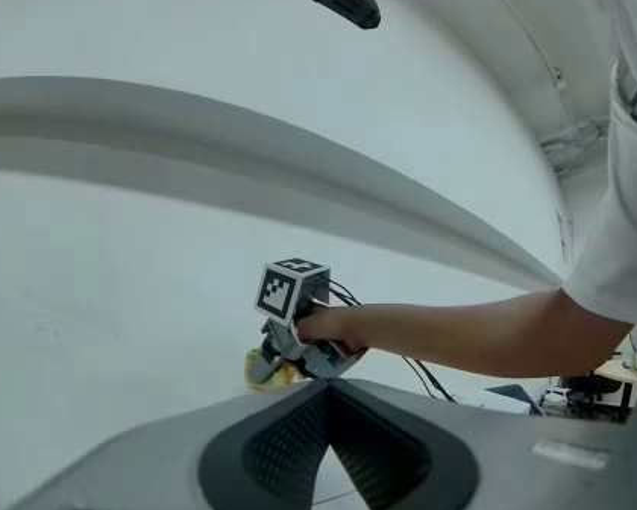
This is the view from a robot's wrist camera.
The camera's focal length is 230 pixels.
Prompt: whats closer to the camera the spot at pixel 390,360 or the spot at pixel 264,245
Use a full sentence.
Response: Of the spot at pixel 390,360 and the spot at pixel 264,245, the lower depth value goes to the spot at pixel 264,245.

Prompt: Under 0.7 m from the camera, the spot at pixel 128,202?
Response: Yes.

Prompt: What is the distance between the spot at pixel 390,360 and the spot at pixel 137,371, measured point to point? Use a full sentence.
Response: The real-world distance between the spot at pixel 390,360 and the spot at pixel 137,371 is approximately 0.666 m.

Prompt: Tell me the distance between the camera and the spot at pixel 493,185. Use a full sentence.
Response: The range from the camera to the spot at pixel 493,185 is 0.793 m.

